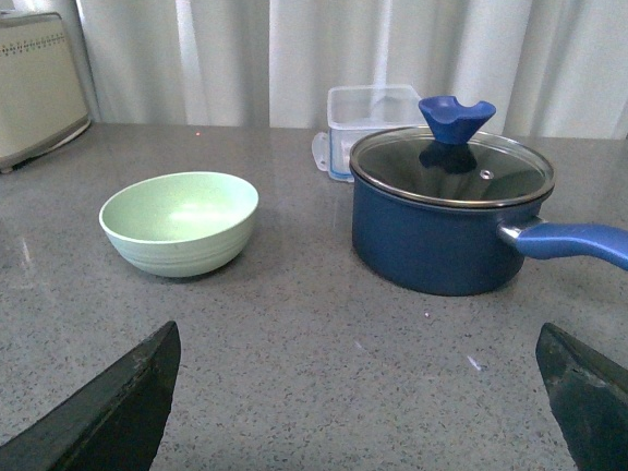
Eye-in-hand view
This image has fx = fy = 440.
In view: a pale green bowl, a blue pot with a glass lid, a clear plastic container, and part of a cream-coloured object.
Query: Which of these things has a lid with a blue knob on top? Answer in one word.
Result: Pot
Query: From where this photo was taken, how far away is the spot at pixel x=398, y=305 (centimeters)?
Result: 34.2 cm.
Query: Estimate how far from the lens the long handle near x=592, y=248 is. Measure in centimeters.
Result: 25.7 cm.
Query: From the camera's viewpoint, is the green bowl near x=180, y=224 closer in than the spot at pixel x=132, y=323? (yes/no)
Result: No.
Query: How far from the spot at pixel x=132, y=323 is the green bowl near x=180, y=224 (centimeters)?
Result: 13.0 cm.
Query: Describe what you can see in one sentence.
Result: A pale green bowl and a dark blue pot with a glass lid sit on a speckled grey countertop, with a clear plastic container behind the pot, part of a cream-coloured object at the left, and dark gripper fingers at the lower edges.
